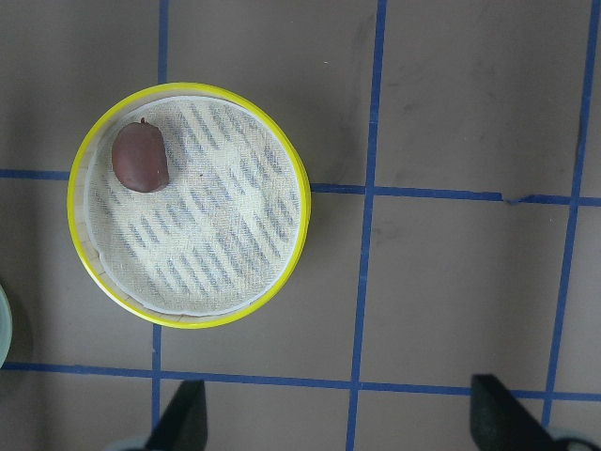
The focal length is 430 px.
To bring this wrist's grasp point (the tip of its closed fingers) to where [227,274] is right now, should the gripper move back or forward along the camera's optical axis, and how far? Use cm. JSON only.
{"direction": "forward", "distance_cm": 26.9}

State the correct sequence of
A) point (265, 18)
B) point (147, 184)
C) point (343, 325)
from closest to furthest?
point (147, 184) → point (265, 18) → point (343, 325)

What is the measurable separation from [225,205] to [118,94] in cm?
20.1

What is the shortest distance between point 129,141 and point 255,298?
18.4cm

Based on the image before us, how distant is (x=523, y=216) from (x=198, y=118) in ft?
1.233

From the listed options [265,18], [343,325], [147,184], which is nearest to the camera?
[147,184]

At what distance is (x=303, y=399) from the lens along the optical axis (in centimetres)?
53.4

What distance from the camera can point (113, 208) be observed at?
1.384ft

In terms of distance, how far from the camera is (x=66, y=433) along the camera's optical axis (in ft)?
1.789

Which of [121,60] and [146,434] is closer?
[121,60]

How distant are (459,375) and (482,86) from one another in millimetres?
340

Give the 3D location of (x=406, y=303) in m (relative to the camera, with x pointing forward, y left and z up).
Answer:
(0.517, -0.119, -0.097)

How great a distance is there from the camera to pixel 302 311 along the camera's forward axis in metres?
0.520

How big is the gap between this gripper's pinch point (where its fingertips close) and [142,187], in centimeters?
29.2

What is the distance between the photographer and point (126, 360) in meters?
0.532

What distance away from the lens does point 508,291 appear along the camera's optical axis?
512 millimetres

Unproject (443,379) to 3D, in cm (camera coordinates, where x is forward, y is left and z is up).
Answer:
(52.7, -16.7, -19.0)

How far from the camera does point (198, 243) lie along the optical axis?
0.427 m

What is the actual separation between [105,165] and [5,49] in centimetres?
22.2

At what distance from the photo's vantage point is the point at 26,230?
515mm

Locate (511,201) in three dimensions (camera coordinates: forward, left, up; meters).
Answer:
(0.500, -0.236, 0.024)

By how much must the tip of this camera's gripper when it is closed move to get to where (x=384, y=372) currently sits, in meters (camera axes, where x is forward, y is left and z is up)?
(0.368, -0.084, -0.122)

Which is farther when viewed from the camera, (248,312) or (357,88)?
(357,88)

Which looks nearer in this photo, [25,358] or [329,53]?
[329,53]

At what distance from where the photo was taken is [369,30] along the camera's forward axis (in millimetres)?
480

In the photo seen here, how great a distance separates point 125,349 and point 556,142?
563mm

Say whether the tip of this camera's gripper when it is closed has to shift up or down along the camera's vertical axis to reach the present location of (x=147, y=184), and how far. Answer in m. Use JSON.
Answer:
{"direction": "up", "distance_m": 0.094}
